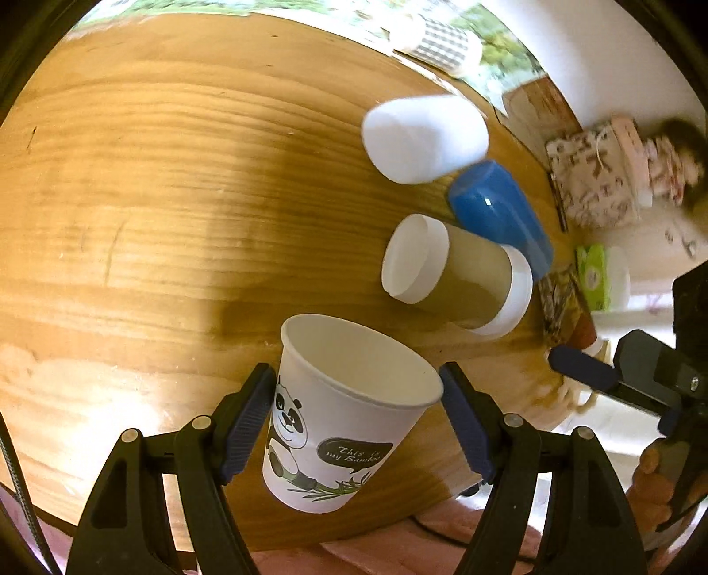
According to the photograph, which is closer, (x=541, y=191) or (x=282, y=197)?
(x=282, y=197)

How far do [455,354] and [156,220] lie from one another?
0.228 m

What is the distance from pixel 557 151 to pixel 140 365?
620 mm

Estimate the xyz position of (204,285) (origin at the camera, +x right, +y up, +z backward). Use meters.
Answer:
(-0.078, 0.005, -0.125)

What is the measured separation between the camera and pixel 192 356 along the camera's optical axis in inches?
4.75

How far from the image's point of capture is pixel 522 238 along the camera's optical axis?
0.590ft

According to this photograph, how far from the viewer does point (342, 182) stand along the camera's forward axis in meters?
0.166

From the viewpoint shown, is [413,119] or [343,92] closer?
[413,119]

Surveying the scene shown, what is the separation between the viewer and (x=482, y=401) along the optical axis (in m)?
0.079

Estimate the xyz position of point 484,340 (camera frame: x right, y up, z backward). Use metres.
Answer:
(0.120, -0.041, -0.229)

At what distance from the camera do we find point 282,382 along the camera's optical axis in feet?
0.288

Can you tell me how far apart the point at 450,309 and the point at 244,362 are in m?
0.118

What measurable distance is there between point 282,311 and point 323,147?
10.9 centimetres

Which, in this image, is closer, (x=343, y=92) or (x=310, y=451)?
(x=310, y=451)

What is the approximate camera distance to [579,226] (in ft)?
1.336

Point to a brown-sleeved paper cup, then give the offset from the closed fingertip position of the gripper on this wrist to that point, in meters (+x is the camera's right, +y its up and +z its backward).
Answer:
(460,274), offset (0.056, 0.046, -0.006)

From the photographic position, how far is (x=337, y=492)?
0.090 m

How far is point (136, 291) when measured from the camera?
107 mm
